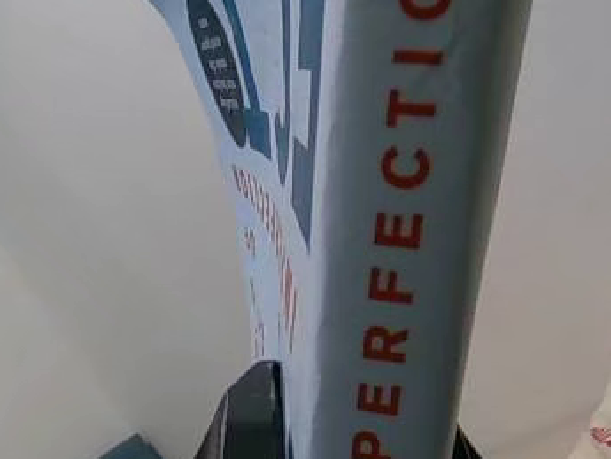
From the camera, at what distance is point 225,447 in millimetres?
77

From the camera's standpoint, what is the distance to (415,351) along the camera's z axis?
60 mm

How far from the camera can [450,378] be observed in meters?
0.061

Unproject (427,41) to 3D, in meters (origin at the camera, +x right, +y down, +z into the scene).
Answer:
(0.010, -0.015, 0.060)

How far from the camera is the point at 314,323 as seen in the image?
6.2 cm

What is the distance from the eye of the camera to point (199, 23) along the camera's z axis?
12.9 cm

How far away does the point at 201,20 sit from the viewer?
0.419ft

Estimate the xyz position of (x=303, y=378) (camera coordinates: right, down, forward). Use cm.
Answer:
(0.0, 1.3, 6.4)

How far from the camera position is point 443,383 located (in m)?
0.061

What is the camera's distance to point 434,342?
0.198 feet

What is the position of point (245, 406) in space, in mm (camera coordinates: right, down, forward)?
(-7, 21, 83)

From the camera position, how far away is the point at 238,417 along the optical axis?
81mm
